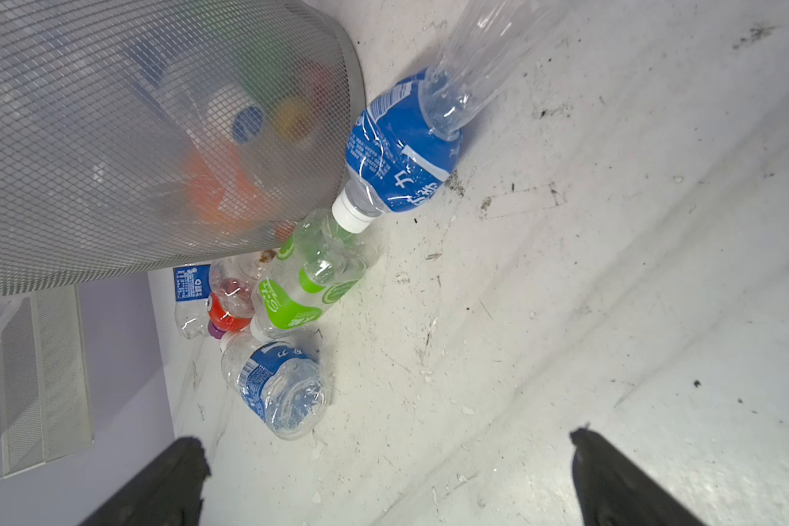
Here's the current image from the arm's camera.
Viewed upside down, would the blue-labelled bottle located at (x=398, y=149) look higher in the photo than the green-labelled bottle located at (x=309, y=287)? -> no
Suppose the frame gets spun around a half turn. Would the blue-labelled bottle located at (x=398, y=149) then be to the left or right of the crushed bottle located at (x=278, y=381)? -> left
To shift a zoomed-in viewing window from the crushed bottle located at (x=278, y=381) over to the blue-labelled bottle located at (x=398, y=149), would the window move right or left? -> right
